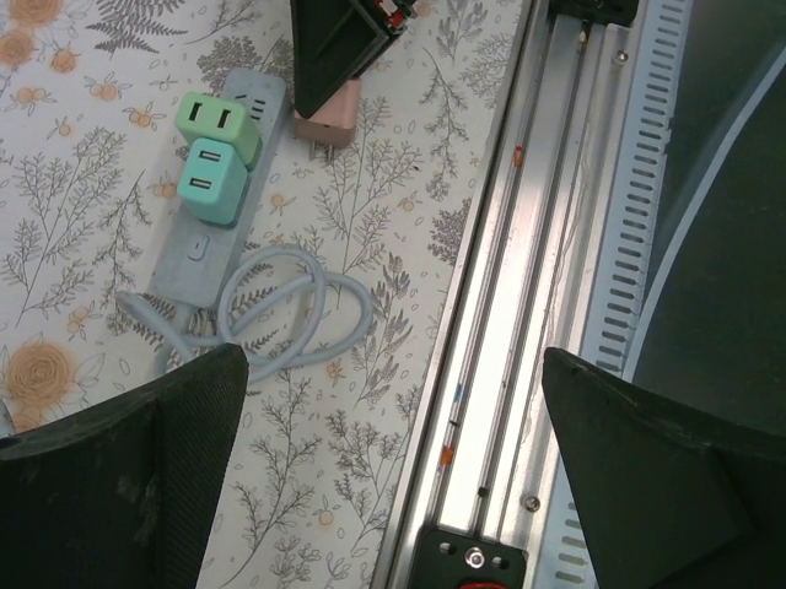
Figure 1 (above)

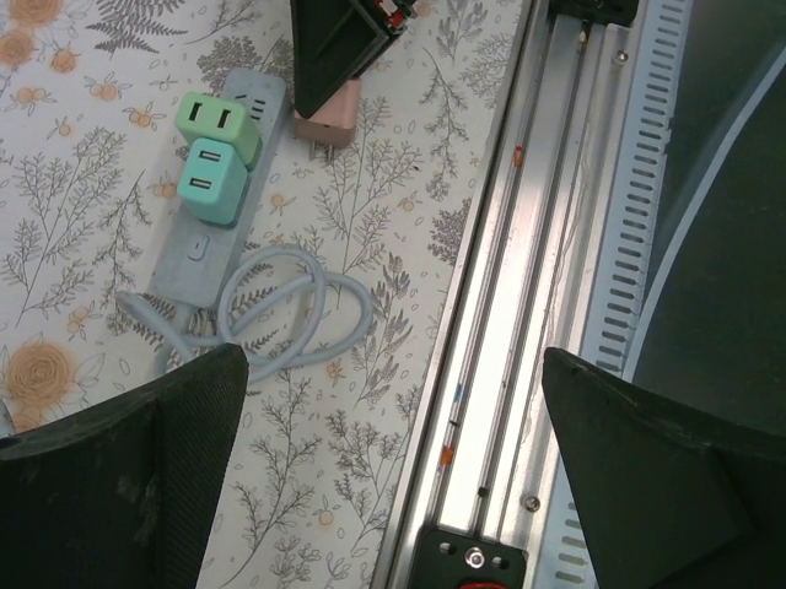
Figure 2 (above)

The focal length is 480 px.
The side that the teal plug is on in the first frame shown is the left.
